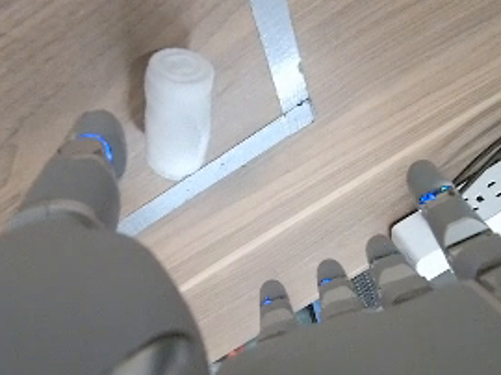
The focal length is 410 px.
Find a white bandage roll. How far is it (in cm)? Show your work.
Location: (180, 75)
Endpoints: (145, 114), (210, 114)
Size in pixels = 210 - 145 = 65 px
Physical size ≈ 3.1 cm
Depth = focal length · physical size / size in pixels = 410 · 3.1 / 65 = 19.6 cm
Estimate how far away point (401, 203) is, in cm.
40.7
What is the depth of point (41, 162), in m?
0.217
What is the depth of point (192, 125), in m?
0.197
